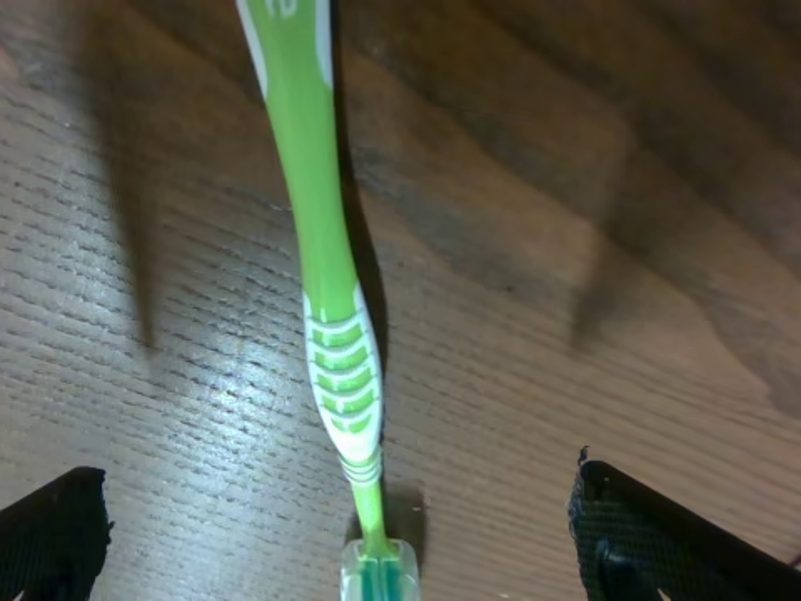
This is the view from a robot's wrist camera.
Prompt: Is the green toothbrush at pixel 284,24 less than 20 cm from where the fingers end?
1. No 2. Yes
Response: 2

